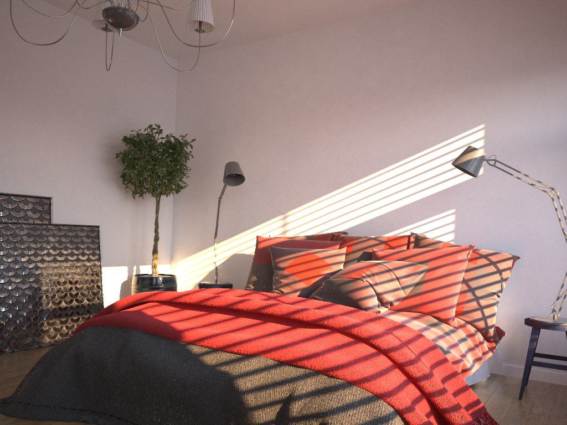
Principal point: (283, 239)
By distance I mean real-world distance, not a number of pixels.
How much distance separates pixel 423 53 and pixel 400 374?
2.95 metres

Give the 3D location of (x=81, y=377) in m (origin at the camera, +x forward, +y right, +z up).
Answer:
(2.53, -1.04, -0.71)

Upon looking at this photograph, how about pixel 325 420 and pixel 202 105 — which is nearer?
pixel 325 420

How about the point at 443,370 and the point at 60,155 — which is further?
the point at 60,155

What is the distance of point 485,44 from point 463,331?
219cm

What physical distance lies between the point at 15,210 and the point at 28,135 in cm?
66

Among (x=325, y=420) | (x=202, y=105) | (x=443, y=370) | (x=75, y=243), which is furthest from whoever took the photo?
(x=202, y=105)

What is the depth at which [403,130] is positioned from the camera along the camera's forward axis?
13.3 feet

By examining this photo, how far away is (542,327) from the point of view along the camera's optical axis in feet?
9.79

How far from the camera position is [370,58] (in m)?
4.23

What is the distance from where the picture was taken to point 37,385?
257 centimetres

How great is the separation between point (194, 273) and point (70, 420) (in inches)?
114

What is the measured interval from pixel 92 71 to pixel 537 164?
3.92 metres

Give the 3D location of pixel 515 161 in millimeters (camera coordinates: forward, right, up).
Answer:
(3589, 1700, 568)

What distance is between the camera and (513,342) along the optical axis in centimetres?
358

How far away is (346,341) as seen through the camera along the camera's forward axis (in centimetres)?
209

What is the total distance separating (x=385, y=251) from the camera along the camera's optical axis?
11.9 ft

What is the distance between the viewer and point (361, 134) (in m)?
4.26

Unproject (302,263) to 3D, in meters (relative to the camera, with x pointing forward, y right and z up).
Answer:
(3.67, 0.14, -0.18)

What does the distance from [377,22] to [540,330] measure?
278cm

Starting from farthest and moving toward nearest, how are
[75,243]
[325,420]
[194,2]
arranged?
1. [75,243]
2. [194,2]
3. [325,420]

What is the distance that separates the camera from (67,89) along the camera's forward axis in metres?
4.39

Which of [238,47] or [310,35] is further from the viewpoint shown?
[238,47]
